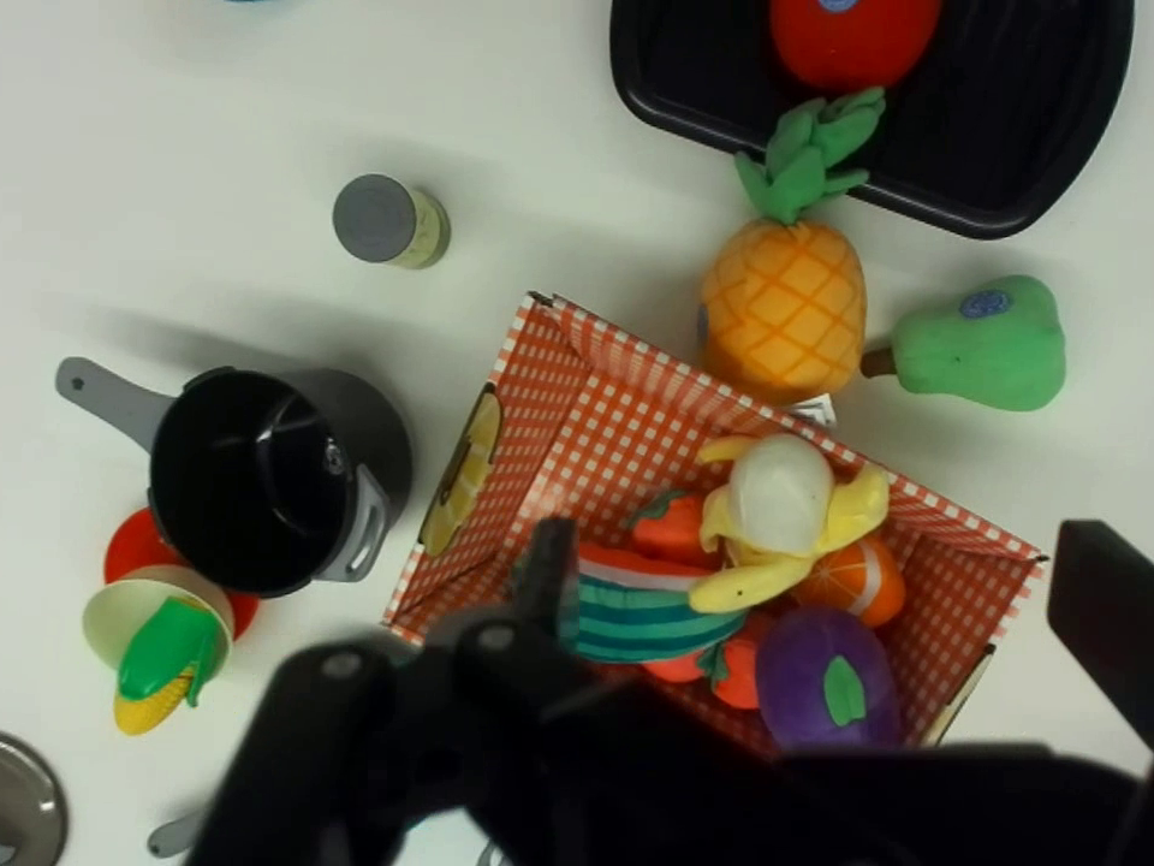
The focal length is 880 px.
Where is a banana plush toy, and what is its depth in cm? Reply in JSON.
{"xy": [784, 515], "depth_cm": 38.9}
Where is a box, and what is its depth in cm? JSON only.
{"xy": [613, 410], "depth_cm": 49.3}
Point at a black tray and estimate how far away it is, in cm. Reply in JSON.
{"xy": [976, 154], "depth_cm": 46.0}
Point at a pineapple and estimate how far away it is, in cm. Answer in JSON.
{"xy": [784, 290], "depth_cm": 40.8}
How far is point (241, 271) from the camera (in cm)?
51.1
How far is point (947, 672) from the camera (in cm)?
41.8
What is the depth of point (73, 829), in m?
0.572
